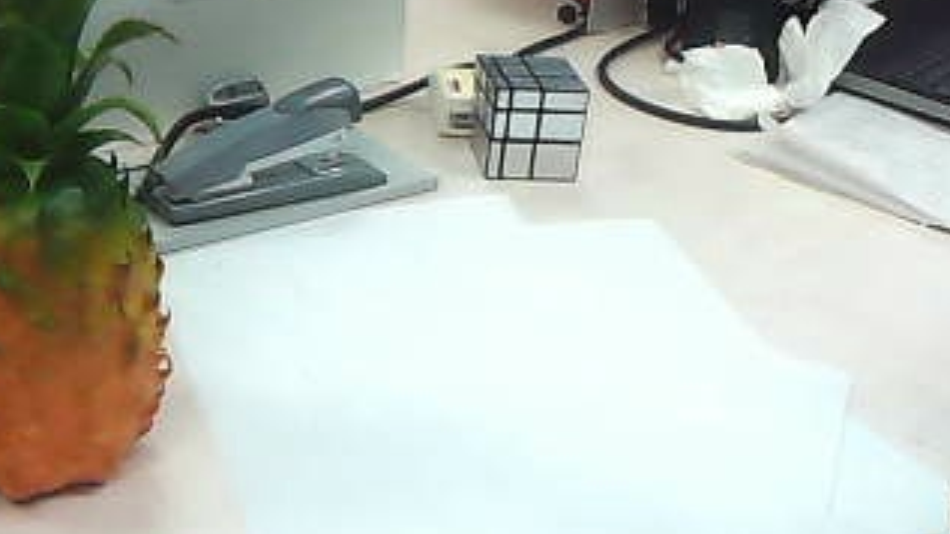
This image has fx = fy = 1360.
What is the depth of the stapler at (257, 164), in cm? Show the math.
Actual size ~ 5.0 cm
Endpoints: (245, 114), (269, 207)
Size in the image = sqrt((269 - 245)**2 + (207 - 114)**2) = 96 px
Distance = focal length * actual size / size in the image = 1360 * 5.0 / 96 = 70.8 cm
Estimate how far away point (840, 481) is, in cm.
59.8
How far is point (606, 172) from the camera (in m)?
0.85
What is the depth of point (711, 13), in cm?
106.5
